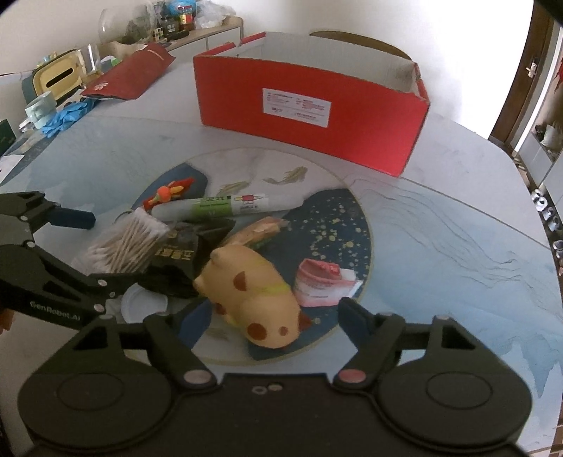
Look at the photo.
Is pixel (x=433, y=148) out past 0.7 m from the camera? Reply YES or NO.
NO
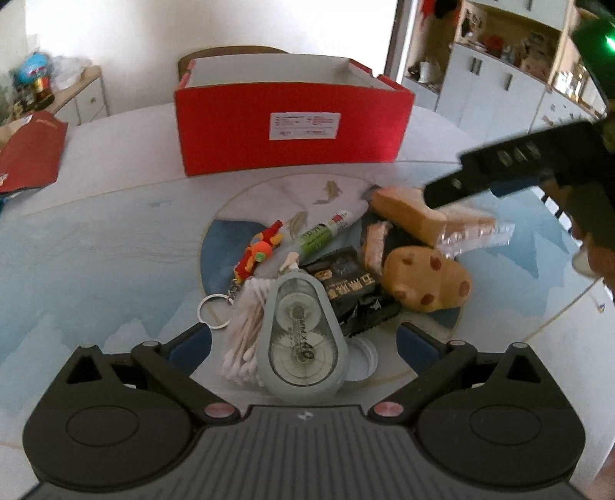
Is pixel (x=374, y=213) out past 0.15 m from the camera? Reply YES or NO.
YES
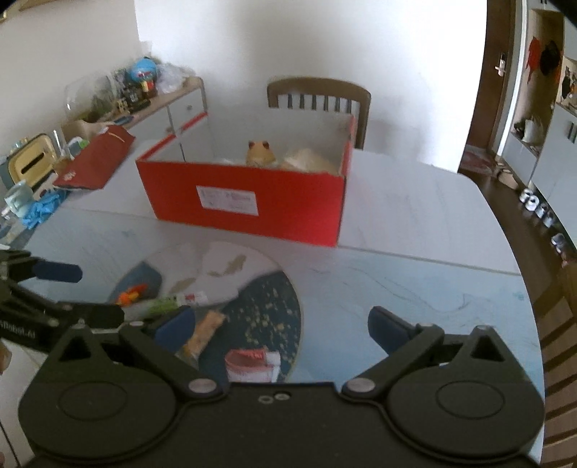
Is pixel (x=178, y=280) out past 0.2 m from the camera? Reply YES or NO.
YES
